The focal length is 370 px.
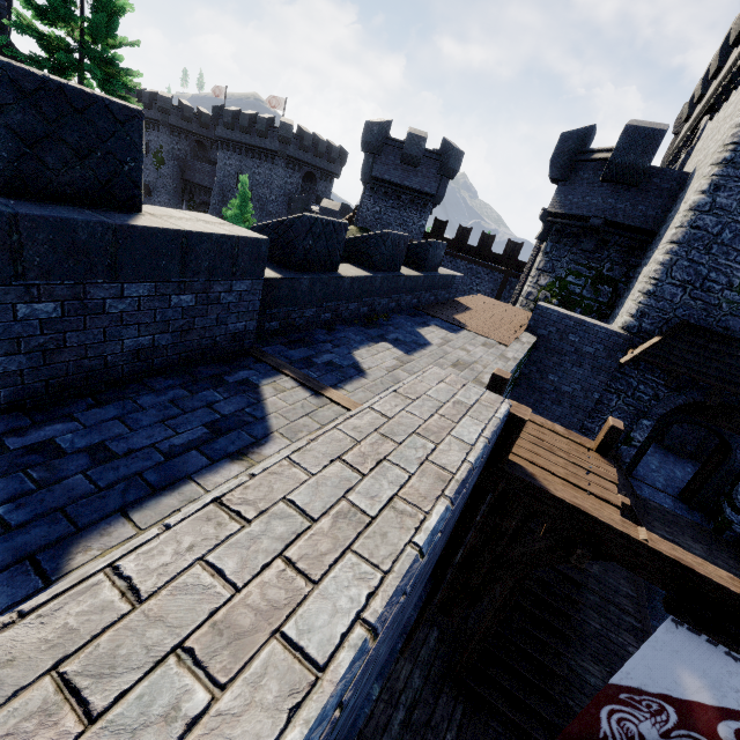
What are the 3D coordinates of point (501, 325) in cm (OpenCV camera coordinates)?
(445, -151, 1255)

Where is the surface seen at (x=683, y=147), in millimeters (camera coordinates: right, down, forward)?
(16717, -11853, 19703)

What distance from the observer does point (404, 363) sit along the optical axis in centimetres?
698

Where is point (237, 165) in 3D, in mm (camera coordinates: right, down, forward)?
(-15039, -23183, 42031)

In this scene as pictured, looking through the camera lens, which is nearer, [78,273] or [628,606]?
[78,273]

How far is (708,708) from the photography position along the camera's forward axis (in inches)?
127

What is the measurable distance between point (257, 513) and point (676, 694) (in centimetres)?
431

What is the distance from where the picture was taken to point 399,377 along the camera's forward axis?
626 centimetres

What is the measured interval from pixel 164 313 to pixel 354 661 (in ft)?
13.0

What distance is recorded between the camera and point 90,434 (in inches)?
129

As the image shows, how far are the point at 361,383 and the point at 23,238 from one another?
3977 millimetres

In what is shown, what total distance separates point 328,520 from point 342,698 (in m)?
0.69

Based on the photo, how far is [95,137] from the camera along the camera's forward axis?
3453mm

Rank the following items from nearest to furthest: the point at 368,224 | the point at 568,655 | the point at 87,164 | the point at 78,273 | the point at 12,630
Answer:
the point at 12,630 → the point at 78,273 → the point at 87,164 → the point at 568,655 → the point at 368,224

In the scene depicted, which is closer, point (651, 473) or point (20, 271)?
point (20, 271)

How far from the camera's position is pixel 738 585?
3.14 meters

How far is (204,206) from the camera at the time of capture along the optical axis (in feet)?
171

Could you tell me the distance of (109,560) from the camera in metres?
1.35

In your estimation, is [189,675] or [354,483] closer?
[189,675]

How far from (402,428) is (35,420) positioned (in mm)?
3226

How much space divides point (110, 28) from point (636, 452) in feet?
89.6

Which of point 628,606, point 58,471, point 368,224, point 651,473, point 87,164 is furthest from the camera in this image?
point 368,224

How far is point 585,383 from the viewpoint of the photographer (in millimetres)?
12383
